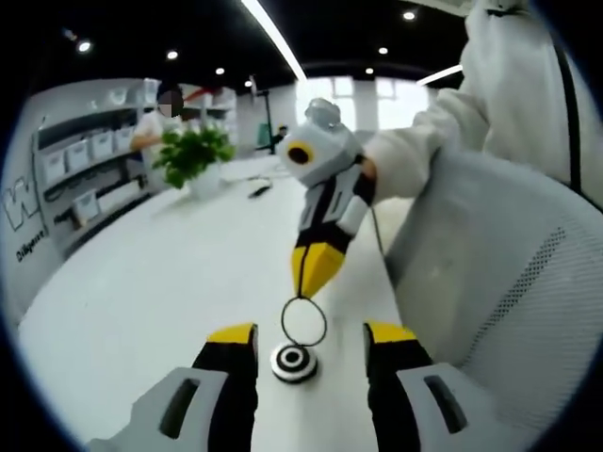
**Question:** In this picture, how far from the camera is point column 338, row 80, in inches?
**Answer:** Point column 338, row 80 is at a depth of 157.2 in.

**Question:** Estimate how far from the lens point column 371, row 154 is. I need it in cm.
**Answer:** Point column 371, row 154 appears at a camera distance of 21.7 cm.

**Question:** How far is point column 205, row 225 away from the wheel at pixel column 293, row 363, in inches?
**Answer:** A string stretched from point column 205, row 225 to the wheel at pixel column 293, row 363 would measure 17.3 in.

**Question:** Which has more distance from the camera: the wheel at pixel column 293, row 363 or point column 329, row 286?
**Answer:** Given point column 329, row 286 and the wheel at pixel column 293, row 363, the farther one from the lens is point column 329, row 286.

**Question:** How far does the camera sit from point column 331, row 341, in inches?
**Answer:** Point column 331, row 341 lies at roughly 7.3 in from the camera.

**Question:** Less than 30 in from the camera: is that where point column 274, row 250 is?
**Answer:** yes

